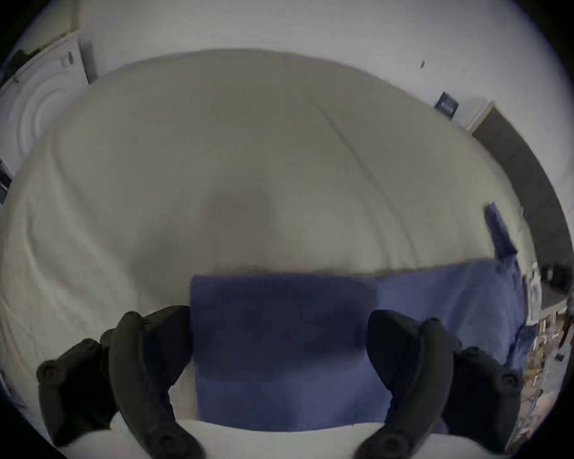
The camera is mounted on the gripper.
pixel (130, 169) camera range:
125 mm.
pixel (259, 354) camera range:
92 mm.
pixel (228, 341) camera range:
91 mm.
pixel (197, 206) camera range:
123 mm.
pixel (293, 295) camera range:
112 mm.
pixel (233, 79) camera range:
238 mm.
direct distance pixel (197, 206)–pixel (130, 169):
93 mm.
